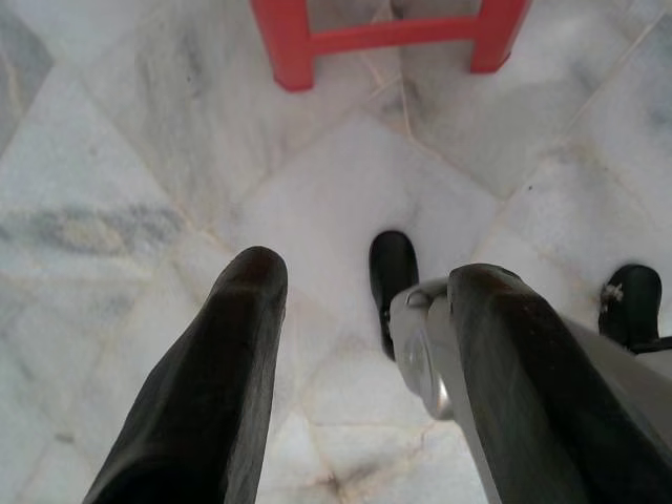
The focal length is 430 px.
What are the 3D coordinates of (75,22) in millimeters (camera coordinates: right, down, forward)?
(-397, -348, 641)

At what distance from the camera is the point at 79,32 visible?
641mm

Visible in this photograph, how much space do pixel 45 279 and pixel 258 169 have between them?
38.4 centimetres

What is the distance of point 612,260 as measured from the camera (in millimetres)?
610

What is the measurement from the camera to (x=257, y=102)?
62.9cm

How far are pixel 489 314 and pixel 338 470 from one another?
66.3 centimetres

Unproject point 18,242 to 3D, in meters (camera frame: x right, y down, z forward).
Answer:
(-0.507, -0.018, 0.675)

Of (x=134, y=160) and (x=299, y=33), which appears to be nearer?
(x=299, y=33)

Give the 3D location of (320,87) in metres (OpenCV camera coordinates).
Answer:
(-0.026, -0.241, 0.620)

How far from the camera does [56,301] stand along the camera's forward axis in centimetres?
67.4

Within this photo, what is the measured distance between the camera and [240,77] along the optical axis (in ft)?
2.062

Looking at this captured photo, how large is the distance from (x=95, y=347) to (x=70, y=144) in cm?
31.7

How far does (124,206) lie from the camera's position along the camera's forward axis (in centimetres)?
65.5

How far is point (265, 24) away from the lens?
1.536 feet

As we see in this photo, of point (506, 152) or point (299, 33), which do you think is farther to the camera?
point (506, 152)

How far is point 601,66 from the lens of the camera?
1.966 feet

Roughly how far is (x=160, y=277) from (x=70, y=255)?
149mm

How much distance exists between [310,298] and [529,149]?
38.5cm

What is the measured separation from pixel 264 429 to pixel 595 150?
2.205ft

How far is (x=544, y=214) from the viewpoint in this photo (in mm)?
613
